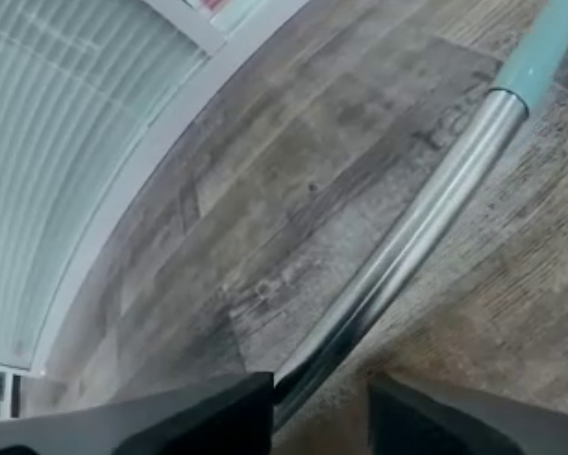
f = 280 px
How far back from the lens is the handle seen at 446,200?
2.9 inches.
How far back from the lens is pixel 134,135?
17.6 inches.
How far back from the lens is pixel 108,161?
18.0 inches.
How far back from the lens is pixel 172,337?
10.1 inches.
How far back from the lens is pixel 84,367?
16.0 inches.
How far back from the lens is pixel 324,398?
5.6 inches.
